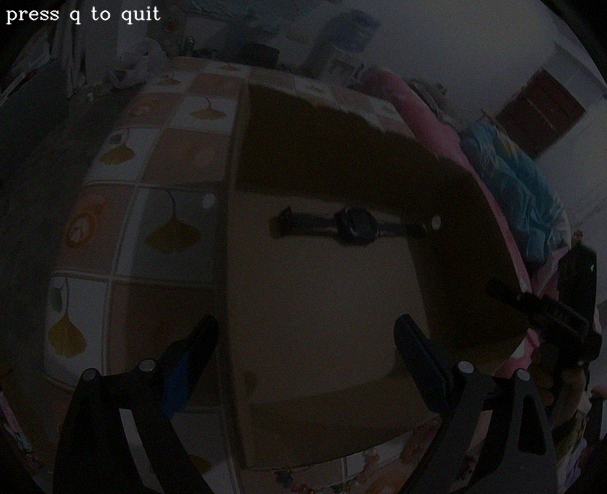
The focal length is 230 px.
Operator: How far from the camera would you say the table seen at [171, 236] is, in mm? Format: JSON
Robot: {"value_mm": 181}
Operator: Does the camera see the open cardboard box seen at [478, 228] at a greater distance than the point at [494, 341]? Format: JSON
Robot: {"value": true}
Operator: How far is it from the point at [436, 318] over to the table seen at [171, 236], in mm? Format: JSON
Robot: {"value_mm": 310}
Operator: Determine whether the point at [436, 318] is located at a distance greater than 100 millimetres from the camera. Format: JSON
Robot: {"value": true}
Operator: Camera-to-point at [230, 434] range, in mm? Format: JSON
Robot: {"value_mm": 133}
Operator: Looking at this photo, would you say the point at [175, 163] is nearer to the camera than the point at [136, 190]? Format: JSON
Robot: {"value": false}
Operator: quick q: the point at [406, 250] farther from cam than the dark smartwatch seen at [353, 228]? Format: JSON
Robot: {"value": true}
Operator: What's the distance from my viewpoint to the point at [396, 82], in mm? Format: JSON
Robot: {"value_mm": 590}
